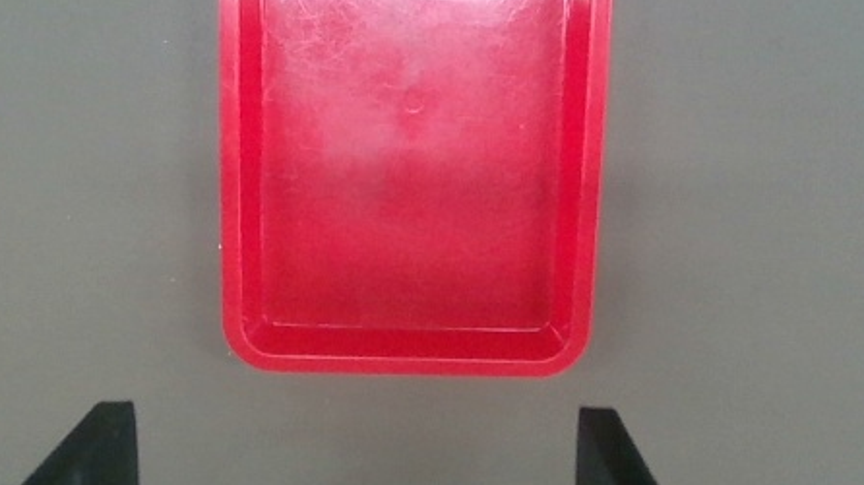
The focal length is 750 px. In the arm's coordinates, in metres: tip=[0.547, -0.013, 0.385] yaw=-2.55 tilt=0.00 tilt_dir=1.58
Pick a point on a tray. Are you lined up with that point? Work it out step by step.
Tray: pixel (415, 41)
Spot straight below the gripper: (394, 170)
Gap right in the image ~ 0.016 m
Gap up in the image ~ 0.093 m
Image right, in the arm's axes = (cos(yaw), sin(yaw)) = (cos(-2.55), sin(-2.55)) = (-0.830, -0.558)
Image up, in the arm's axes = (-sin(yaw), cos(yaw)) = (0.558, -0.830)
Move = gap right * image right + gap up * image up = 0.016 * (-0.830, -0.558) + 0.093 * (0.558, -0.830) = (0.039, -0.086) m
New position = tip + move = (0.547, -0.013) + (0.039, -0.086) = (0.586, -0.099) m
Distance to move = sqrt(0.039**2 + (-0.086)**2) = 0.094 m
Lined up (within 0.02 m)? 0.094 >= 0.02, so no
